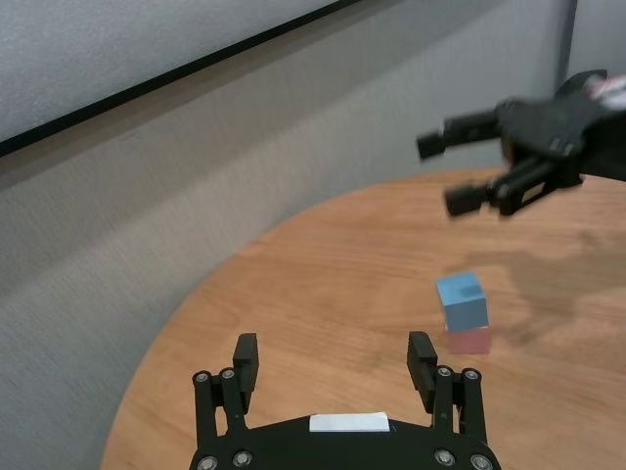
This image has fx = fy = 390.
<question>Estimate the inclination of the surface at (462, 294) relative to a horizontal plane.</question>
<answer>2°</answer>
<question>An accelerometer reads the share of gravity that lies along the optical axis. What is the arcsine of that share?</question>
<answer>31°</answer>
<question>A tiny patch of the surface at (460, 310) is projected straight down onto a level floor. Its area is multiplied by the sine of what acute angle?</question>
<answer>1°</answer>
